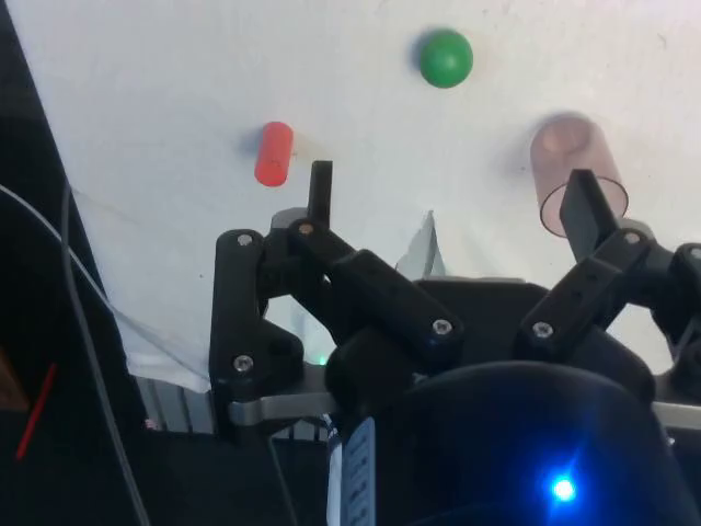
Query: What is the depth value of the red cylinder seen at (x=274, y=153), in meters?
Result: 0.583 m
Query: Estimate depth: the green ball seen at (x=446, y=57). Answer in meters.
Result: 0.518 m
Query: How far is the point at (x=372, y=221) from the red cylinder seen at (x=274, y=153), in meters?
Result: 0.159 m
Query: is the point at (x=181, y=419) closer than 2 m to the camera
Result: yes
Query: Checking: how far is the point at (x=372, y=221) from my camera right now, in meters?
Result: 0.705 m
Query: The point at (x=176, y=33) or the point at (x=49, y=357), which one's closer?
Result: the point at (x=176, y=33)
Query: From where this photo was taken, how far away is the point at (x=401, y=198), in meters?
Result: 0.678 m
Query: Is the distance from the camera to the point at (x=671, y=77) smaller than the distance from the camera to the point at (x=31, y=457)?
Result: yes
